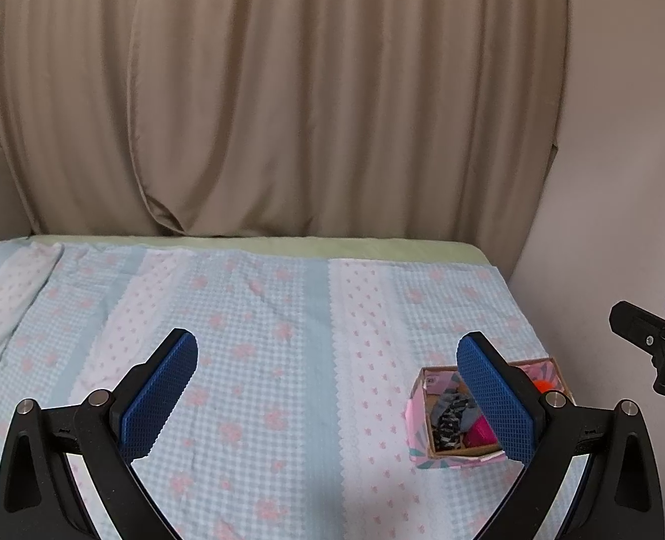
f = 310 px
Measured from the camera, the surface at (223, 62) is 23.5 inches away.
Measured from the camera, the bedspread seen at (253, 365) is 23.4 inches away.
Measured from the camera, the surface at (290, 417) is 20.3 inches away.
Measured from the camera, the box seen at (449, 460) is 15.8 inches away.
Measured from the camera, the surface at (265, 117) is 28.5 inches away.
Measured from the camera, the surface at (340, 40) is 24.9 inches away.
